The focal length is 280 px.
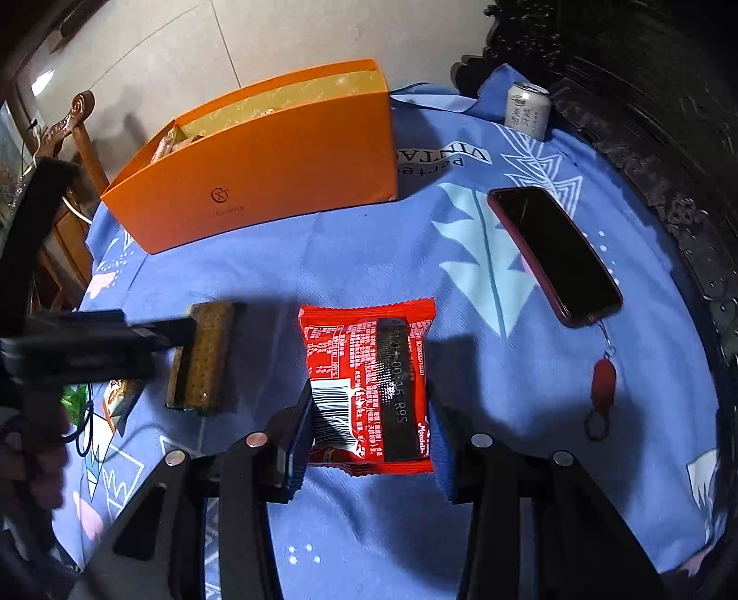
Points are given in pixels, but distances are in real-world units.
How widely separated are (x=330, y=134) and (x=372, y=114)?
0.04m

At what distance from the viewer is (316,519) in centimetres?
13.7

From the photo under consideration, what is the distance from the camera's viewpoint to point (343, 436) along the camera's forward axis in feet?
0.31

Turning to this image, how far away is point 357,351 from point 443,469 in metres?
0.06

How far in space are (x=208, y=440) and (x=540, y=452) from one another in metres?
0.23

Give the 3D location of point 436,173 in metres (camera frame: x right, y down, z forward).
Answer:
(0.072, -0.154, 0.279)

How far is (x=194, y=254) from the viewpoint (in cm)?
27.4

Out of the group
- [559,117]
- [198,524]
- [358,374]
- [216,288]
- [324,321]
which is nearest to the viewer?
[198,524]

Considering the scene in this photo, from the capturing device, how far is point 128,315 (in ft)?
0.81

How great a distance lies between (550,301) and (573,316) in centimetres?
2.2

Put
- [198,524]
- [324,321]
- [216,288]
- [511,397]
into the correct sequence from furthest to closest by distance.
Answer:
1. [216,288]
2. [511,397]
3. [324,321]
4. [198,524]

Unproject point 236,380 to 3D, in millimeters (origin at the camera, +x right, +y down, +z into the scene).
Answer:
(-101, 50, 194)

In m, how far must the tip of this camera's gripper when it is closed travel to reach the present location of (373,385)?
0.03

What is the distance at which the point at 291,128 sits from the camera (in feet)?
0.61

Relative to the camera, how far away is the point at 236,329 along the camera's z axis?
217mm

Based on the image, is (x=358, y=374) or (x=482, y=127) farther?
(x=482, y=127)

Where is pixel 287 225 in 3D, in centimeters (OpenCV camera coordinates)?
(-8.4, -8.9, 26.8)

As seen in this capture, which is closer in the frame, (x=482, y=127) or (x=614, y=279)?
(x=614, y=279)

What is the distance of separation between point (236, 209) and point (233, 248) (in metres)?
0.04

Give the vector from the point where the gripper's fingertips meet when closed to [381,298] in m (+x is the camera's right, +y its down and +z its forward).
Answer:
(0.007, -0.048, 0.082)

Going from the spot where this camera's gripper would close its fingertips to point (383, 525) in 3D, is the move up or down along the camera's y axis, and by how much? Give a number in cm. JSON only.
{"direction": "down", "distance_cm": 8.6}

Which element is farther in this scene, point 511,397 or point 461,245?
point 461,245

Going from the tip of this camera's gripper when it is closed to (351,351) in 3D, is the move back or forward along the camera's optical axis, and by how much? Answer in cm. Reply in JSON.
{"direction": "back", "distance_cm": 1.8}

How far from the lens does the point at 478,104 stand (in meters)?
0.32

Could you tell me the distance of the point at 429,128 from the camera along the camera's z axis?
0.34 metres

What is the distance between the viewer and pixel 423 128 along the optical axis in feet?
1.11

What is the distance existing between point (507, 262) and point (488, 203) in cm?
7.5
